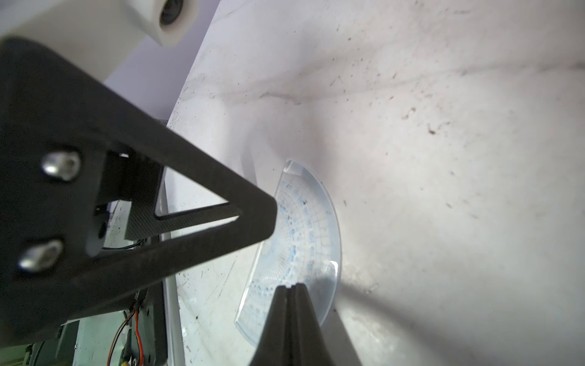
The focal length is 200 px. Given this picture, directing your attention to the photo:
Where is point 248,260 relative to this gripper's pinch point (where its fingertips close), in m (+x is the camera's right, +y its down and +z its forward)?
(-0.028, 0.001, 0.044)

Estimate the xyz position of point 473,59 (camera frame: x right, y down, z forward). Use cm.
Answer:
(6.7, -4.0, 7.4)

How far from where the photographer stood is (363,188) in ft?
0.31

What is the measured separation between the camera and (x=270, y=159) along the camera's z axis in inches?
5.65

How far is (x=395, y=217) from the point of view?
0.08m

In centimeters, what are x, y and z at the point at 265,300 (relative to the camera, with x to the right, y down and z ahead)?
(-1.4, 6.8, 12.3)

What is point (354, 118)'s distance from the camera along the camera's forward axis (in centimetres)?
10.3

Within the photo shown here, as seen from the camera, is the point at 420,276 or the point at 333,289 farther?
the point at 333,289

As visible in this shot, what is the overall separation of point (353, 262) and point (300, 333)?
0.04 m

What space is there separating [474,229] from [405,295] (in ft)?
0.10

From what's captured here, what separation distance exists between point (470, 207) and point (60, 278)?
0.403 feet

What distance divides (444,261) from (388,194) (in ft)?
0.09

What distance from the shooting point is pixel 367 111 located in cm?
9.9

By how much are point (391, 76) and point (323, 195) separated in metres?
0.06

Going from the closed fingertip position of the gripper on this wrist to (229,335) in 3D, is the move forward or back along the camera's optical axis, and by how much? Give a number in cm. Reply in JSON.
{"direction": "forward", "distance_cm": 4.2}

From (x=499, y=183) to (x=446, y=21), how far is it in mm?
64

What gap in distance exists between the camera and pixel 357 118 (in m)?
0.10

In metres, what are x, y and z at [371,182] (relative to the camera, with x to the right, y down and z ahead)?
(0.037, 0.001, 0.091)

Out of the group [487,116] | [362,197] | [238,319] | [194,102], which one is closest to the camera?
[487,116]

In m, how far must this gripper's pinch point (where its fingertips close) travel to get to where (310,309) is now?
0.02

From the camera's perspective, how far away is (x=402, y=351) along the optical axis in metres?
0.07

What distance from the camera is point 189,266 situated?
2.78 inches

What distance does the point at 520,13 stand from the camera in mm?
68

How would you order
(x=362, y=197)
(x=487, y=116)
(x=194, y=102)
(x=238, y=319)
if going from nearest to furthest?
(x=487, y=116)
(x=362, y=197)
(x=238, y=319)
(x=194, y=102)

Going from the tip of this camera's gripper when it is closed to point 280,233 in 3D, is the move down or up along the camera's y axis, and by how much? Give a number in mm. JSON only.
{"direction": "up", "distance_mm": 20}

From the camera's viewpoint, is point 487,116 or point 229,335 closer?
point 487,116

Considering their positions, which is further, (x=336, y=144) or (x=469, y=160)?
(x=336, y=144)
